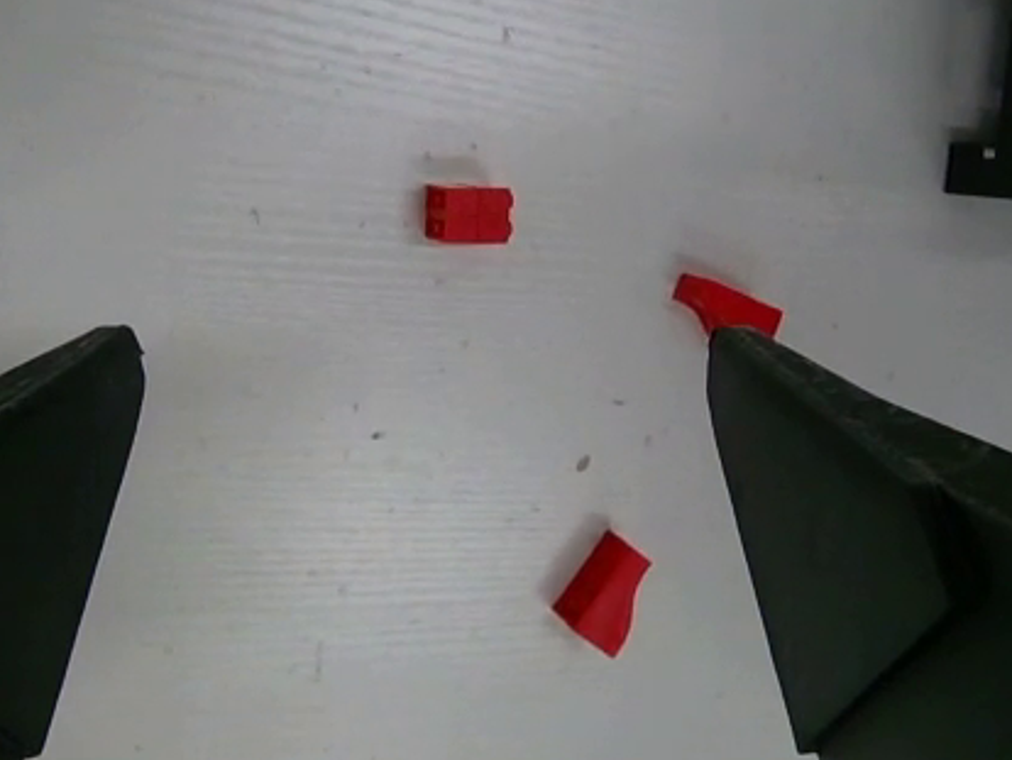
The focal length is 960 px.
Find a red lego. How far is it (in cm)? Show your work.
Position in the image: (597, 602)
Opposite edges: (582, 634), (640, 552)
Size in the image = sqrt((640 - 582)**2 + (634 - 552)**2) = 100 px
Actual size ~ 3.1 cm
Distance from the camera = focal length * actual size / size in the image = 960 * 3.1 / 100 = 29.8 cm
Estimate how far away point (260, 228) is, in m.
0.260
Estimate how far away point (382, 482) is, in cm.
28.2
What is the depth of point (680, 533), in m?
0.324
